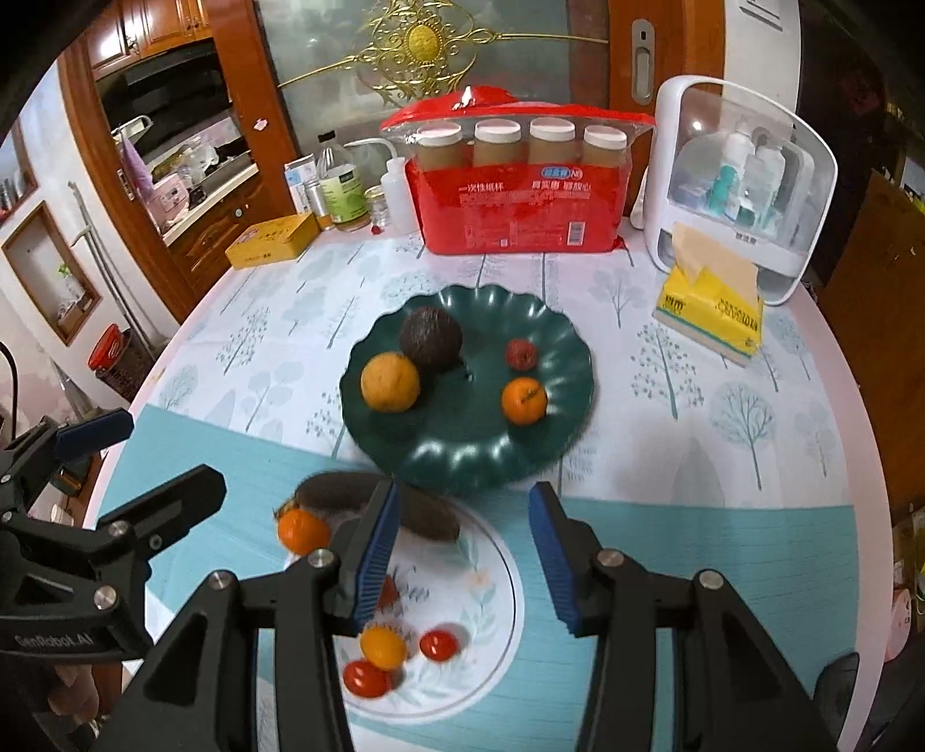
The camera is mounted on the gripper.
[request] In top-left-origin pixel coordinates, would checking whether the y of the tomato seen at 438,646 exceeds the y of the dark avocado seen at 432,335 return true?
[reply] Yes.
[request] Suppose the tomato seen at 438,646 were placed in the dark avocado's spot. Would it appear larger in the camera image than it does now?
[reply] No.
[request] If the robot collected items in top-down order as shown in the photo, which of the tomato seen at 438,646 or the dark avocado would be collected earlier?
[reply] The dark avocado.
